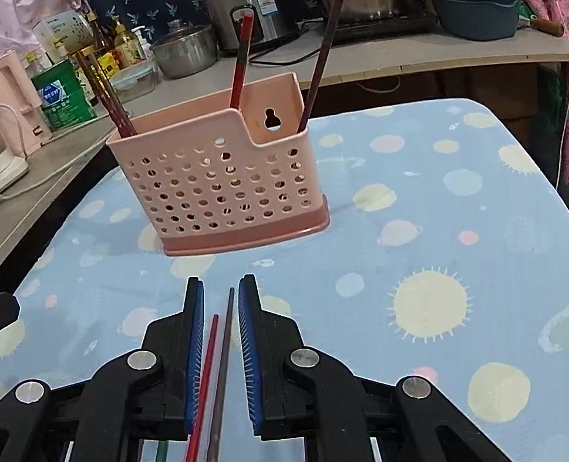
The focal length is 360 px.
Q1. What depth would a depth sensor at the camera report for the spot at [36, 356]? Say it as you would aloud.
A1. twelve inches

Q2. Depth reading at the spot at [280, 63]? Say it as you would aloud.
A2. thirty inches

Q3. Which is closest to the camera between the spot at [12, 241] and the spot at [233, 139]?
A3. the spot at [233, 139]

